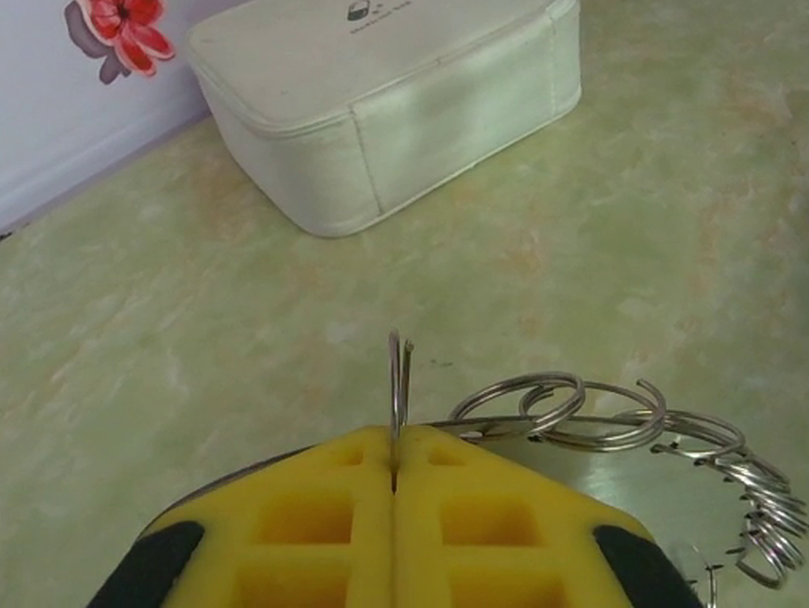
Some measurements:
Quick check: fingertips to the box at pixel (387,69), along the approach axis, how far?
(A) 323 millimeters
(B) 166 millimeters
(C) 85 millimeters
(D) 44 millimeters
A
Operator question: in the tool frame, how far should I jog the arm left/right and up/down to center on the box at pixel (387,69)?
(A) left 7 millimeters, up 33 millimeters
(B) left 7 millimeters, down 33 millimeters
B
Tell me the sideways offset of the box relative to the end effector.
left 7 millimeters
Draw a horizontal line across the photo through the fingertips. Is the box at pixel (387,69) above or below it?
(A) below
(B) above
B
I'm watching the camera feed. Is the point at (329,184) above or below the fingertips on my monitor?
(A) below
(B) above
B
